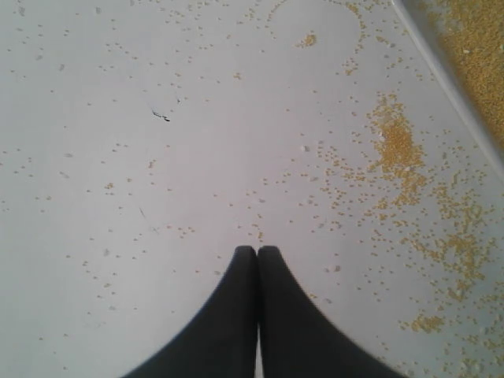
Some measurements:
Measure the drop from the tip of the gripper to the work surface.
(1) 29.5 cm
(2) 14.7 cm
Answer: (2) 14.7 cm
